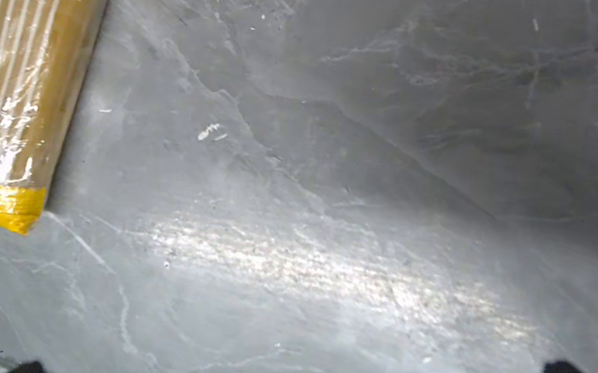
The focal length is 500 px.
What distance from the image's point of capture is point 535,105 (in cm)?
18.1

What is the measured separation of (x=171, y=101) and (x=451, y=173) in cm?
12.2

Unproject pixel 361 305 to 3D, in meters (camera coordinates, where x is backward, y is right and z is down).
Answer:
(-0.210, 0.025, 0.043)

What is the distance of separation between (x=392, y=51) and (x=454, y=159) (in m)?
0.045

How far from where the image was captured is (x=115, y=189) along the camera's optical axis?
23.2 centimetres

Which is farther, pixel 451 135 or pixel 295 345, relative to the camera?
pixel 295 345

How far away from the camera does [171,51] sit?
8.42 inches

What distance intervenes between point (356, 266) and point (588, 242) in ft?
0.274

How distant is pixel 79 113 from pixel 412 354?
0.178 m

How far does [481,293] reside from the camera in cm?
19.8

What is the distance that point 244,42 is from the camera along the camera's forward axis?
0.205 metres

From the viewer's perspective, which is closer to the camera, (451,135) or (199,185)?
(451,135)

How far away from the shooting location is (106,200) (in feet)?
0.769

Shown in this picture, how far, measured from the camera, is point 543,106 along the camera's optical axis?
0.593 ft

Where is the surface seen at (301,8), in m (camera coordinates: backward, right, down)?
(-0.196, 0.001, -0.069)

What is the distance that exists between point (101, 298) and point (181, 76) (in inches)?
4.26

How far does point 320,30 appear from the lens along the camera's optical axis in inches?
7.72

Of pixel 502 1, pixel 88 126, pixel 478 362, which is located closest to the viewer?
pixel 502 1

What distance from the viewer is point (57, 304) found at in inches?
9.89

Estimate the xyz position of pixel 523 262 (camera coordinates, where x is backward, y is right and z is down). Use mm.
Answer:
(-192, 82, 24)

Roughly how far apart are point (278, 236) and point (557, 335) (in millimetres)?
108

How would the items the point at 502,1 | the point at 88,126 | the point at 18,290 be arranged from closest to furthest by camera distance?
the point at 502,1, the point at 88,126, the point at 18,290

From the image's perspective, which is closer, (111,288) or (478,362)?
(478,362)
